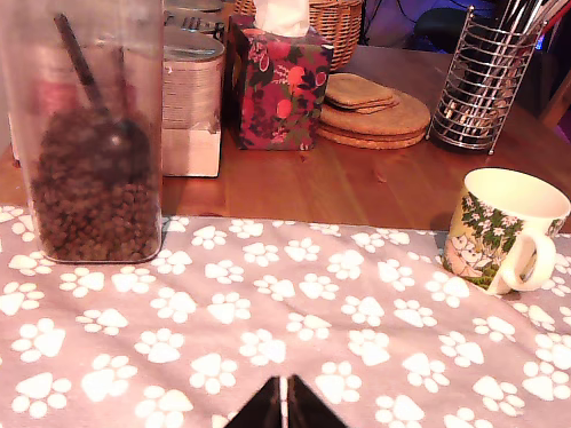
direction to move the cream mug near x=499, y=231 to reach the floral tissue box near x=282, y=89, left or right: left
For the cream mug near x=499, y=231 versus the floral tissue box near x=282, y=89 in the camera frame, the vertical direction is down.
